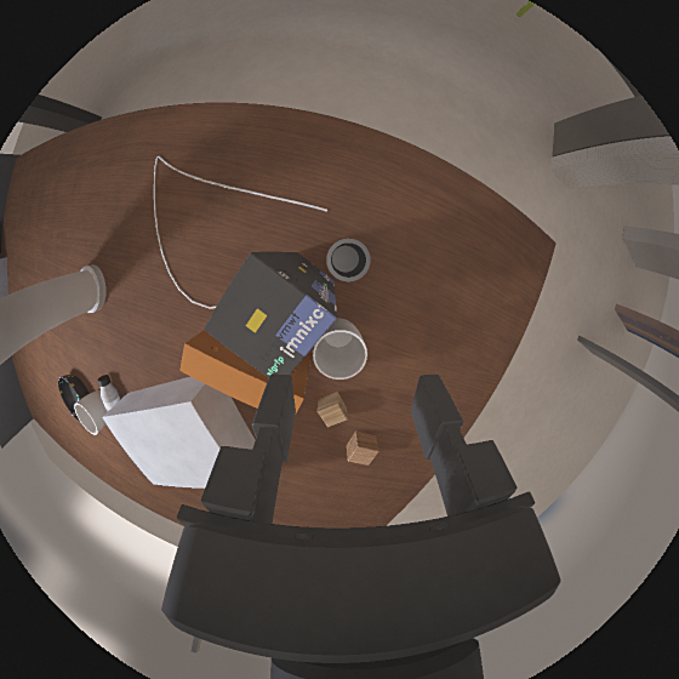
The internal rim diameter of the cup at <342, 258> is 3.6 centimeters.
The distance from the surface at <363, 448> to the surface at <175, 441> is 29.7 centimeters.
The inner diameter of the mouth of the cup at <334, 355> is 5.5 centimeters.
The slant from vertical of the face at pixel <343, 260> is 90 degrees.
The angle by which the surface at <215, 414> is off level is 90 degrees.
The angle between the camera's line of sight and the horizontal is 70 degrees.
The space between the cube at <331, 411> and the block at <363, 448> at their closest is 5.3 centimeters.
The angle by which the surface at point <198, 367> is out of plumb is 90 degrees.
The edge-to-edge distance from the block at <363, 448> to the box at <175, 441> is 15.9 centimeters.
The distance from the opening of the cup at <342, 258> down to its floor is 5.7 centimeters.
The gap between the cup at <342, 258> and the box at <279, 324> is 0.9 centimeters.
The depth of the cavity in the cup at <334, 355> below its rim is 7.3 centimeters.
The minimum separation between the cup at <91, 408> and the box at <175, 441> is 8.7 centimeters.
